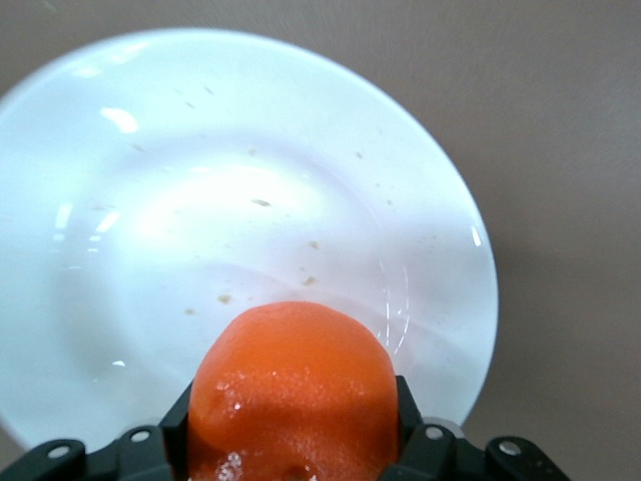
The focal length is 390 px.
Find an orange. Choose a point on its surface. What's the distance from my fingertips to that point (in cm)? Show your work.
Where the fingertips would meet: at (299, 391), depth ≈ 16.4 cm
Orange: at (292, 403), depth ≈ 10.6 cm
Ahead = object depth − fingertip depth = 10.6 − 16.4 = -5.8 cm
Right of the fingertips ≈ 0.2 cm
Down from the fingertips ≈ -1.9 cm
Straight-line distance = √(ahead² + right² + down²) = √((-5.8)² + 0.2² + (-1.9)²) = 6.1 cm
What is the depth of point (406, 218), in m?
0.17
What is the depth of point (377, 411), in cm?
11.2
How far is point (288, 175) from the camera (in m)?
0.17
